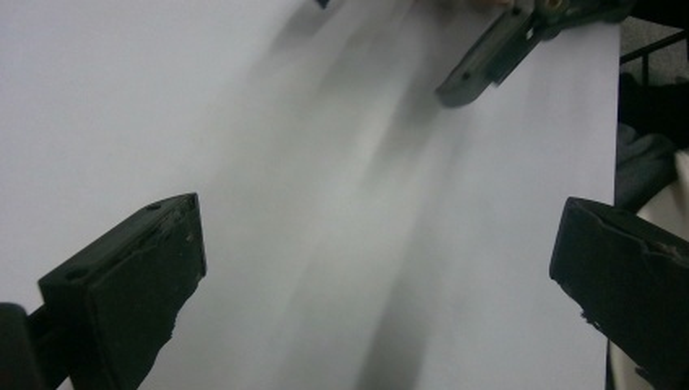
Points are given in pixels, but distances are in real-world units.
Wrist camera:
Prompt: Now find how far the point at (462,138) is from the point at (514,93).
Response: 0.051 meters

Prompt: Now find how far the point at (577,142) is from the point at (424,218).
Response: 0.104 meters

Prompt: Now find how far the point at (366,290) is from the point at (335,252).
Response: 0.020 meters

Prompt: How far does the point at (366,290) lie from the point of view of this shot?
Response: 0.145 meters

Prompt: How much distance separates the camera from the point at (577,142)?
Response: 0.192 meters

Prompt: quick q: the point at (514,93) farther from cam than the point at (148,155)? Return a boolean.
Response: true

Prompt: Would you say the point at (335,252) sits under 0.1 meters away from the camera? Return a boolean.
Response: false

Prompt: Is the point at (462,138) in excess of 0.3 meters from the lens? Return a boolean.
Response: false

